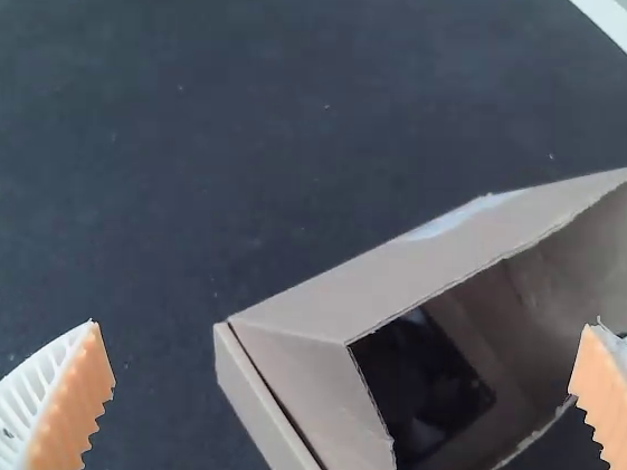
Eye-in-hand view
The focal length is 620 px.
Q: When you look at this picture and think about how far things are from the camera, which would you say is nearer, the spot at pixel (x=45, y=276) or the spot at pixel (x=419, y=79)? Use a full sentence.
A: Of the spot at pixel (x=419, y=79) and the spot at pixel (x=45, y=276), the one nearer the lens is the spot at pixel (x=45, y=276).
Q: When you look at this picture and think about how far things are from the camera, which would you say is nearer, the spot at pixel (x=53, y=90) or the spot at pixel (x=97, y=389)? Use a full sentence.
A: Of the spot at pixel (x=97, y=389) and the spot at pixel (x=53, y=90), the one nearer the lens is the spot at pixel (x=97, y=389).
Q: When you look at this picture and think about how far things are from the camera, which would you say is nearer, the spot at pixel (x=215, y=147) or the spot at pixel (x=249, y=431)? Use a full sentence.
A: Of the spot at pixel (x=249, y=431) and the spot at pixel (x=215, y=147), the one nearer the lens is the spot at pixel (x=249, y=431).
Q: camera to the spot at pixel (x=201, y=24) distance pls
Round it. Use a full sentence.
A: The photo places the spot at pixel (x=201, y=24) at a depth of 0.53 metres.
Q: distance the spot at pixel (x=201, y=24) and the spot at pixel (x=419, y=79)
Round it. Use a full sentence.
A: The estimated distance from the spot at pixel (x=419, y=79) to the spot at pixel (x=201, y=24) is 0.21 metres.
